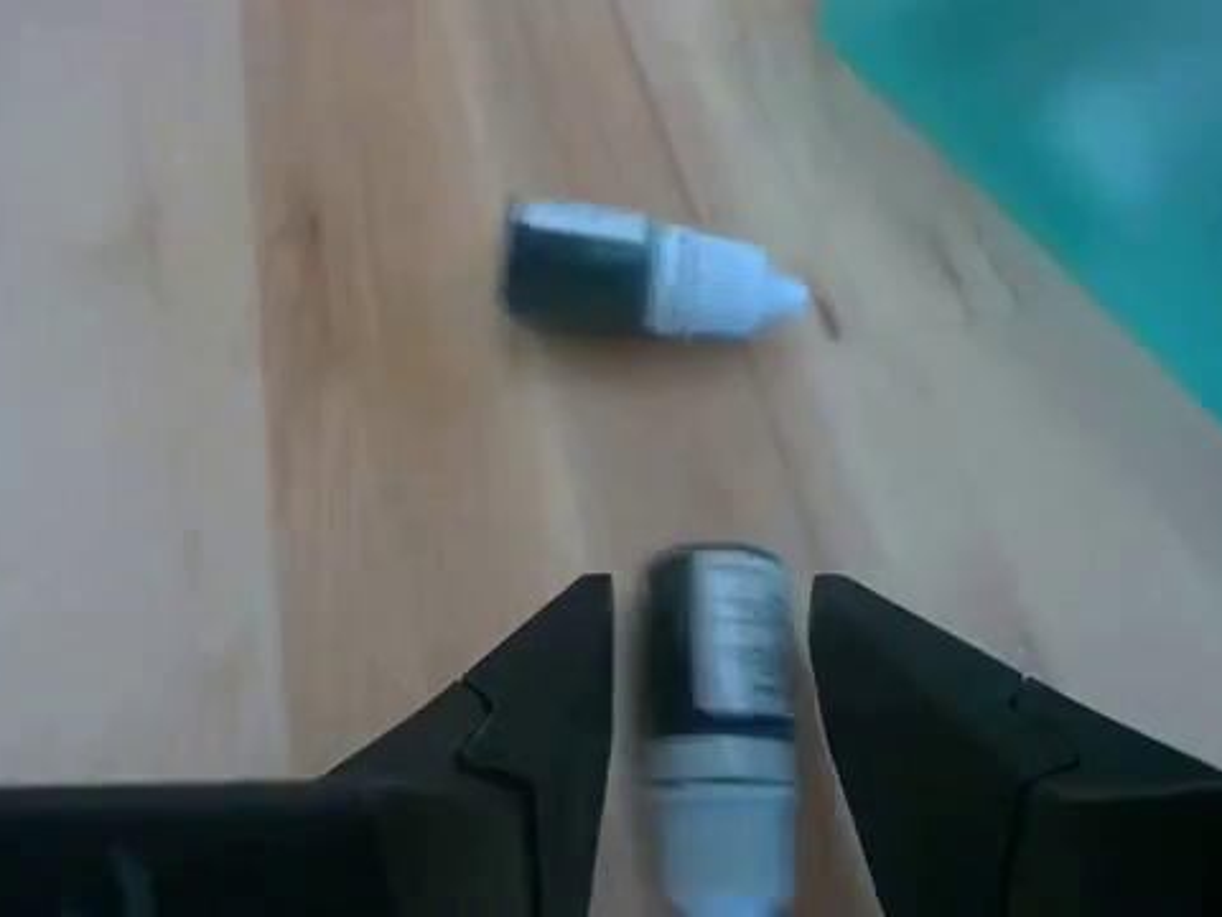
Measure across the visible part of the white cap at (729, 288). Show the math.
Real size: about 1.6 cm
Edges: (722, 338), (736, 240)
Apparent size = sqrt((736 - 722)^2 + (338 - 240)^2) = 99 px
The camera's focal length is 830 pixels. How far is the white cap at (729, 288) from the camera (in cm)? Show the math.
Depth = focal length * real size / apparent size = 830 * 1.6 / 99 = 13.4 cm
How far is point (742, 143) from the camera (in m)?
0.168
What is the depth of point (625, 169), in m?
0.162
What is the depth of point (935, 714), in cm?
7.0
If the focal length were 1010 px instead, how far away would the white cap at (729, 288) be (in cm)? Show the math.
Depth = focal length * real size / apparent size = 1010 * 1.6 / 99 = 16.3 cm
